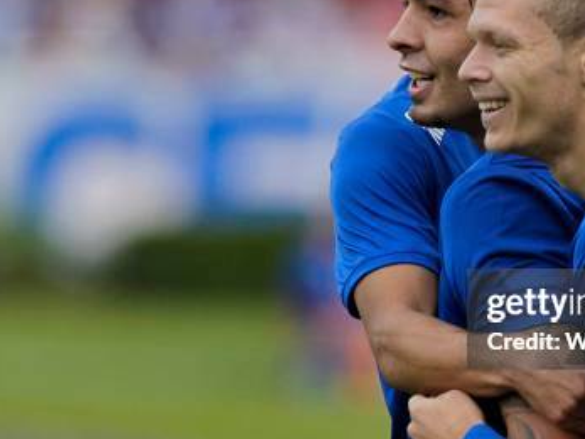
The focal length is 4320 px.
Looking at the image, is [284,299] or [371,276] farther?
[284,299]

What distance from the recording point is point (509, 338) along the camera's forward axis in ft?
28.9

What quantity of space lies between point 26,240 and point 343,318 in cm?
715

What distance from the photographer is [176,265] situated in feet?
117

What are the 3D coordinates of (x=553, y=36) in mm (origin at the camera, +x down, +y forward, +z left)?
(-356, 8412, -509)

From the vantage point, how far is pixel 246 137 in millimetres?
34292

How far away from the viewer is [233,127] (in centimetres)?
3429

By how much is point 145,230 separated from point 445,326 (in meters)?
25.9

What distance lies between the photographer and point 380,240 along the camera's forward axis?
31.4 ft

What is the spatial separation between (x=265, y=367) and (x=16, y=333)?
2.95 metres

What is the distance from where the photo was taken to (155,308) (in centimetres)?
3522

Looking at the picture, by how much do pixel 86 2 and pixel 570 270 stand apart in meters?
27.9

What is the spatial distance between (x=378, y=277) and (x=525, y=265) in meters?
0.97

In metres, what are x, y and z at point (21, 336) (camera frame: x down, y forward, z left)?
(0.87, 32.11, 2.01)

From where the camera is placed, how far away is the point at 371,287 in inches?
377

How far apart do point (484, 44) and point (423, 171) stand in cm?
124

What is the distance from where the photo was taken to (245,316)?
34923mm

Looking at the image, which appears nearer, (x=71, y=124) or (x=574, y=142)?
(x=574, y=142)

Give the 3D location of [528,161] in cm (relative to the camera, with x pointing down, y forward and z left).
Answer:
(-12, 886, -48)

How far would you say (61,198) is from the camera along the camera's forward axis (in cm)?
3451

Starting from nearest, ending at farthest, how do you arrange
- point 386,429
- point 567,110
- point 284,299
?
point 567,110, point 386,429, point 284,299

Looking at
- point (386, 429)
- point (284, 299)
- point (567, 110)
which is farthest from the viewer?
point (284, 299)

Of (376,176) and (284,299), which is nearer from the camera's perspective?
(376,176)
